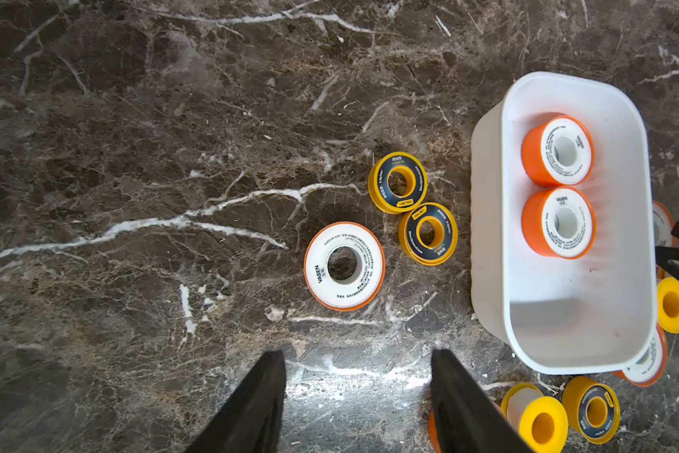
In a mirrored, selfie-style preview of this shot, which way from the white-and-orange spool seen at (559, 143) is the yellow dark-centred spool seen at (401, 162): right or left?
Right.

If this shot were printed on clear film and looked at from the back, would the white-and-orange spool seen at (559, 143) appear on the left or right of the yellow dark-centred spool seen at (401, 162)?
Left.

